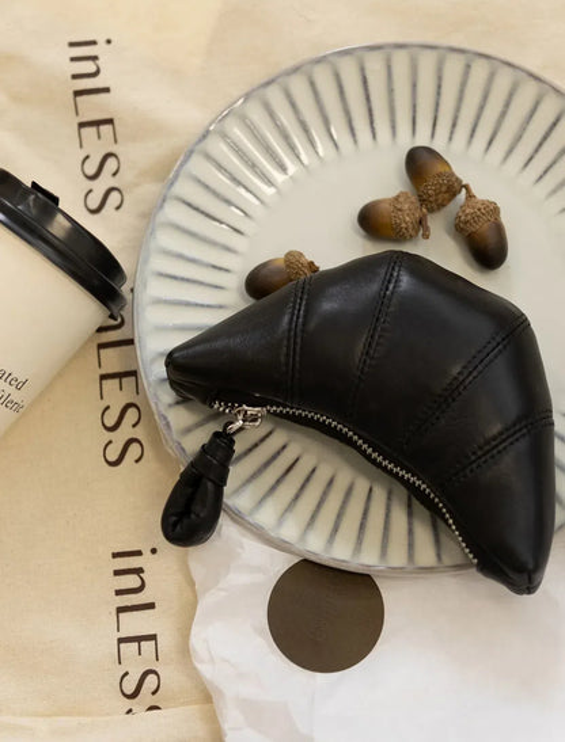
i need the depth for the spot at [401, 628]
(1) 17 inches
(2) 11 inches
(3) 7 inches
1
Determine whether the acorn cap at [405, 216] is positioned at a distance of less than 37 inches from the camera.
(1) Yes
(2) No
1
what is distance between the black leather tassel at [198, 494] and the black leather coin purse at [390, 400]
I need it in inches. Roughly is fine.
3 inches
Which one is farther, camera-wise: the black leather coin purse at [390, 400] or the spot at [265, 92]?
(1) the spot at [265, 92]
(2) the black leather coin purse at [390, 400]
1
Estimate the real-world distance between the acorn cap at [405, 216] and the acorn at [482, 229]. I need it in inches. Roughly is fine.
1 inch
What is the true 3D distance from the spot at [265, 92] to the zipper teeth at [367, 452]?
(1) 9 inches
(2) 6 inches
2
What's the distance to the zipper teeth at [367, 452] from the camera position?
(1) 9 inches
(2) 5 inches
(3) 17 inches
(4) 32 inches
3
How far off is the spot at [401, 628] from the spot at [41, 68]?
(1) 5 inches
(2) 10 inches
2
